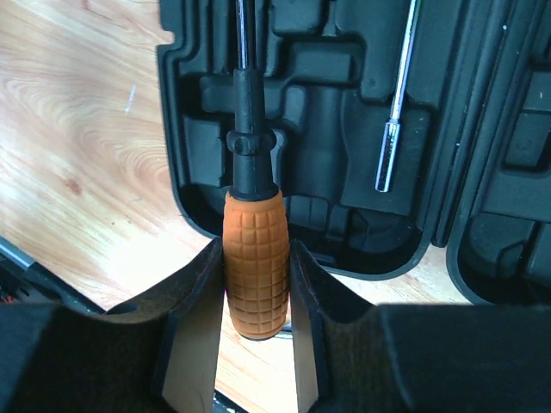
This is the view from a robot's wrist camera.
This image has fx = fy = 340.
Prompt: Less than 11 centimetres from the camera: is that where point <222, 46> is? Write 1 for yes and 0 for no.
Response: 0

